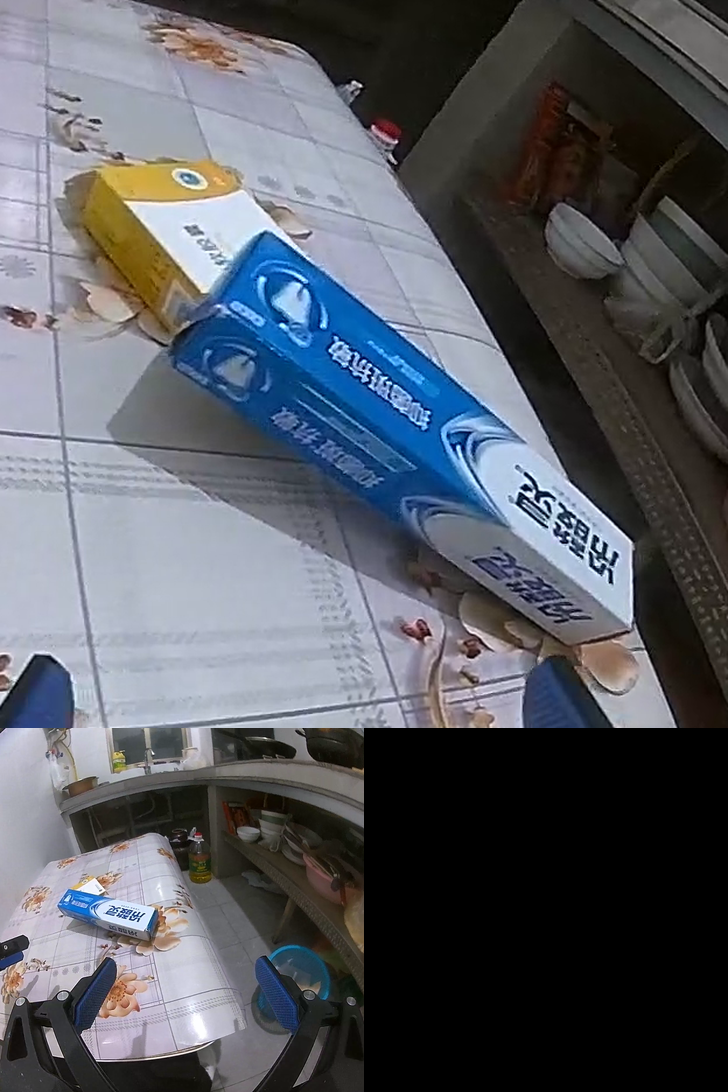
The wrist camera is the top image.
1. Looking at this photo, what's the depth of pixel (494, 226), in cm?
107.6 cm
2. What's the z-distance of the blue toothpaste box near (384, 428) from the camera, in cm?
22.3 cm
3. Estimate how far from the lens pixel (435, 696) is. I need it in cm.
22.8 cm
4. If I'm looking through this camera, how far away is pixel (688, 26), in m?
0.734 m
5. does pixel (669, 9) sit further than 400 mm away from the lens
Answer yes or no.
yes
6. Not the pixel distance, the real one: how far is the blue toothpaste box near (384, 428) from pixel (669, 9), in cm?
80.5 cm
